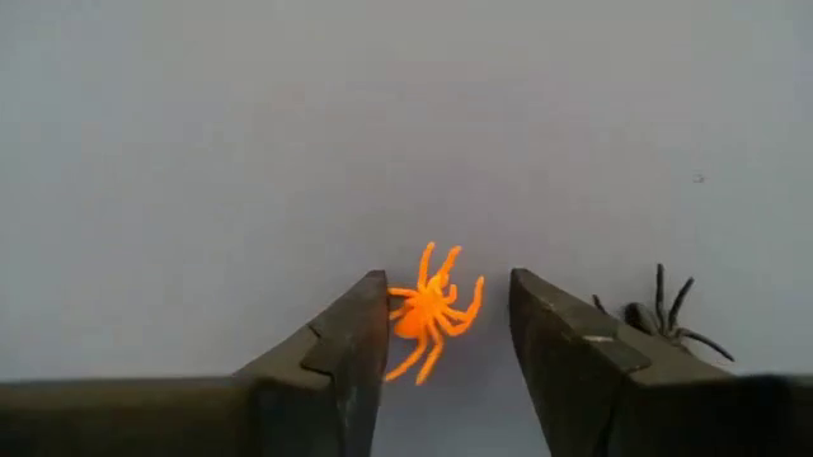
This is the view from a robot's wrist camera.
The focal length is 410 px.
which closer to hand, the orange spider at <433, 306> or the black spider at <661, 316> - The orange spider.
